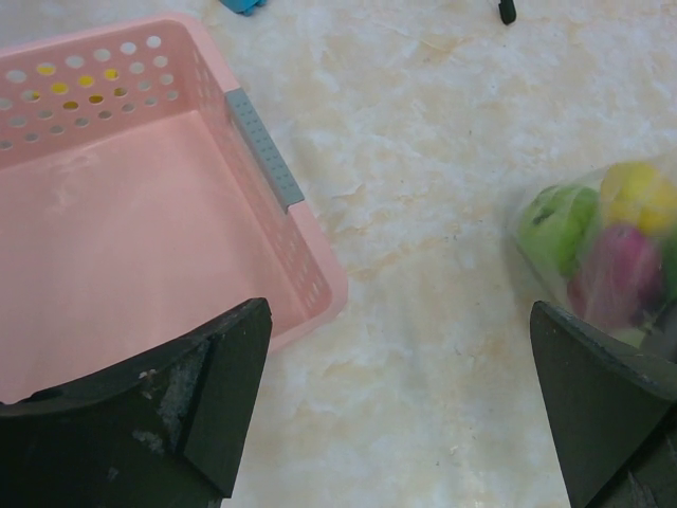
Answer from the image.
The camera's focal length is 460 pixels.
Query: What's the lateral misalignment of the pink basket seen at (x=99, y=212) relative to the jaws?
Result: left: 19.8 cm
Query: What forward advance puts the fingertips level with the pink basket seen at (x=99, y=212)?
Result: 13.4 cm
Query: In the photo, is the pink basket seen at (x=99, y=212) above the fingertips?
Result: yes
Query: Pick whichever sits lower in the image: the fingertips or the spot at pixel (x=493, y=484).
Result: the spot at pixel (x=493, y=484)
